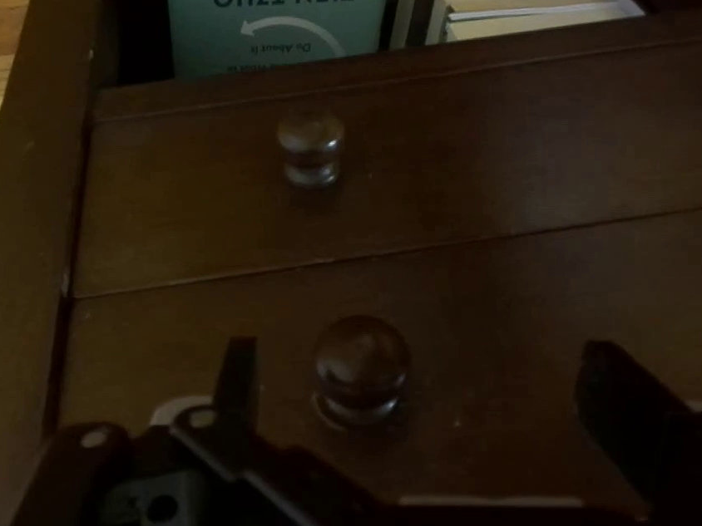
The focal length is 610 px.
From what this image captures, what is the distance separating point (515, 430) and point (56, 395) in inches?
5.45

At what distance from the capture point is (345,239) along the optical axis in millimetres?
227

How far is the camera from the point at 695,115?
10.65 inches

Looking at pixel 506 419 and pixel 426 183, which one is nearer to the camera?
pixel 506 419

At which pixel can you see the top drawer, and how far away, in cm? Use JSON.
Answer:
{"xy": [488, 372], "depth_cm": 19.3}

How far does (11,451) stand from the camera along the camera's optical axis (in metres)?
0.165

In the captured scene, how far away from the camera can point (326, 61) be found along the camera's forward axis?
301 mm

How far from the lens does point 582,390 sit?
0.501ft

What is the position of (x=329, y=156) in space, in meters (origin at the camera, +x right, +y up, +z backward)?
(-0.009, 0.041, -0.236)

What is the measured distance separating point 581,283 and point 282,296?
0.102 metres

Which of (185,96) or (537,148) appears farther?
(185,96)

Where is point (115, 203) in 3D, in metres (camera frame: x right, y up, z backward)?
(-0.095, 0.024, -0.238)

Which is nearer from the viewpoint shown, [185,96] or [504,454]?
[504,454]

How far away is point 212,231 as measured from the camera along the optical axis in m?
0.229

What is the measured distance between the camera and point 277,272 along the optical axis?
0.710 feet

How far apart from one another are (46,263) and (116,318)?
0.036 meters

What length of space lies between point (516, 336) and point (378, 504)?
0.128 metres

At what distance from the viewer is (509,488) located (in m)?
0.171
